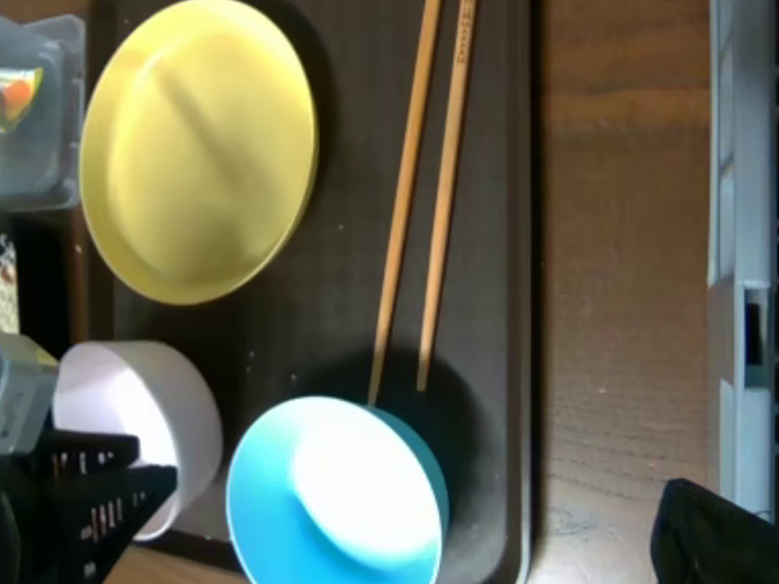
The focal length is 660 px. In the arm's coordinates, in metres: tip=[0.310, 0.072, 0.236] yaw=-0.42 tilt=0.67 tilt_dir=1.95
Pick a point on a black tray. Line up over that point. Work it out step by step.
Black tray: pixel (275, 342)
Spot straight below the gripper: (584, 385)
Error right in the image ~ -0.169 m
Error up in the image ~ 0.016 m
Image right, in the arm's axes = (cos(yaw), sin(yaw)) = (cos(-0.42), sin(-0.42)) = (0.913, -0.408)
Image up, in the arm's axes = (-sin(yaw), cos(yaw)) = (0.408, 0.913)
Move = error right * image right + error up * image up = -0.169 * (0.913, -0.408) + 0.016 * (0.408, 0.913) = (-0.148, 0.084) m
Target = tip + move = (0.310, 0.072) + (-0.148, 0.084) = (0.162, 0.156) m
Distance to move = sqrt((-0.148)**2 + 0.084**2) = 0.170 m
Already lined up (within 0.02 m)? 0.170 >= 0.02, so no
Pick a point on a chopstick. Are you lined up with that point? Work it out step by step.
Chopstick: pixel (446, 159)
Spot straight below the gripper: (584, 385)
Error right in the image ~ -0.063 m
Error up in the image ~ 0.111 m
Image right, in the arm's axes = (cos(yaw), sin(yaw)) = (cos(-0.42), sin(-0.42)) = (0.913, -0.408)
Image up, in the arm's axes = (-sin(yaw), cos(yaw)) = (0.408, 0.913)
Move = error right * image right + error up * image up = -0.063 * (0.913, -0.408) + 0.111 * (0.408, 0.913) = (-0.012, 0.127) m
Target = tip + move = (0.310, 0.072) + (-0.012, 0.127) = (0.298, 0.199) m
Distance to move = sqrt((-0.012)**2 + 0.127**2) = 0.128 m
Lined up (within 0.02 m)? 0.128 >= 0.02, so no
